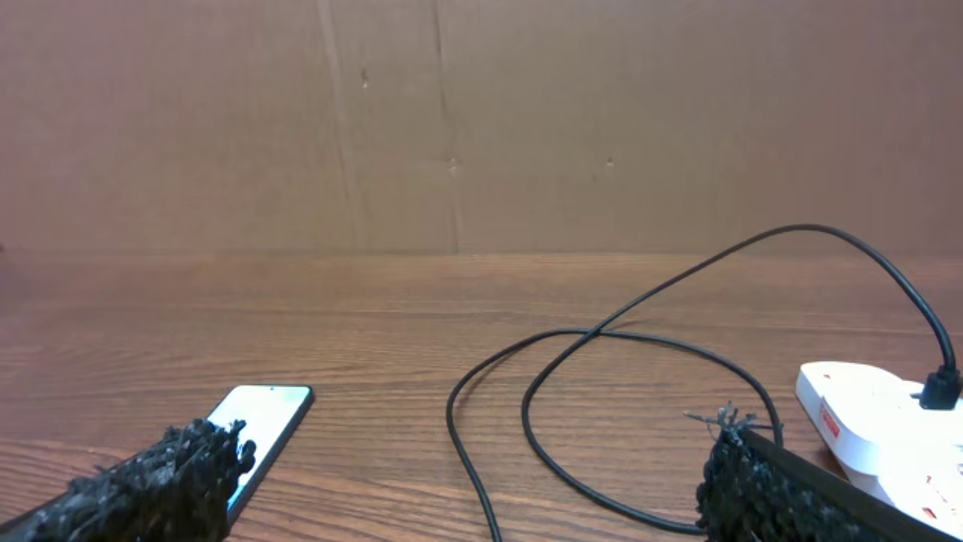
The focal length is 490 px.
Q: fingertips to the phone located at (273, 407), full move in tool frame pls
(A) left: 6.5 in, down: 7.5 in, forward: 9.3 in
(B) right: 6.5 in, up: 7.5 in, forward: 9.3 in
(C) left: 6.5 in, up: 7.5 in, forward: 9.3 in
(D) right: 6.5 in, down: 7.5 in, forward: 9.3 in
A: (A)
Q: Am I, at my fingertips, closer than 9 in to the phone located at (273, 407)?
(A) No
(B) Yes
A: (A)
